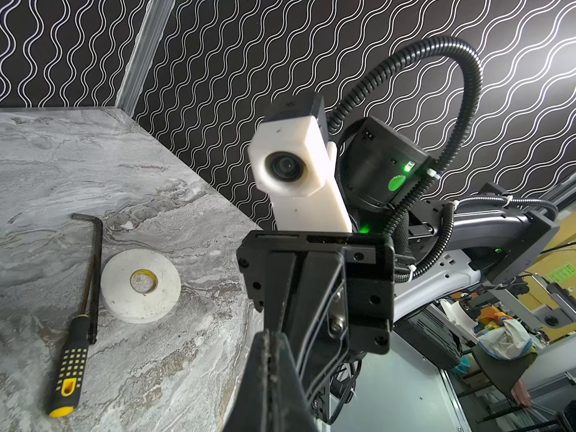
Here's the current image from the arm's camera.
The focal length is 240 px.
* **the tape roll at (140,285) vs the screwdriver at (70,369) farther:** The tape roll
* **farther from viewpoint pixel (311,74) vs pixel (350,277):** Pixel (311,74)
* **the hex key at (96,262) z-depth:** 35.1 cm
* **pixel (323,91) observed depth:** 58.4 cm
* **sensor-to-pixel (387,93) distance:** 56.5 cm
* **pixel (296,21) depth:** 53.6 cm
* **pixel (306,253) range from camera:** 14.9 cm
